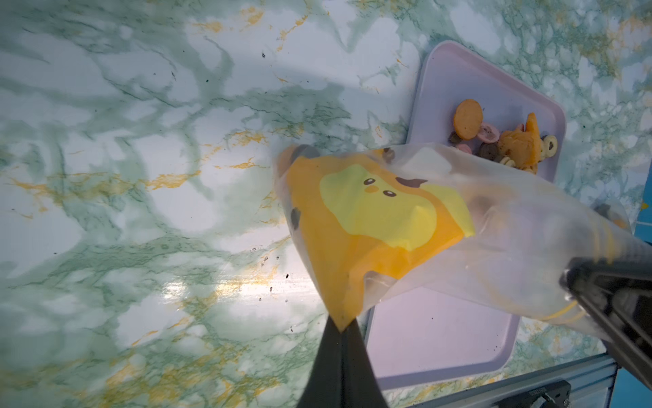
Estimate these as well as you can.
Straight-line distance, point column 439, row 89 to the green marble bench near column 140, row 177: 30.1 centimeters.
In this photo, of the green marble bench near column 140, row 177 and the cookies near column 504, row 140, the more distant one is the cookies.
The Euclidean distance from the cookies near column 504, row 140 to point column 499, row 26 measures 13.7 centimeters.
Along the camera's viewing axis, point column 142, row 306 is 18.8 centimeters out.
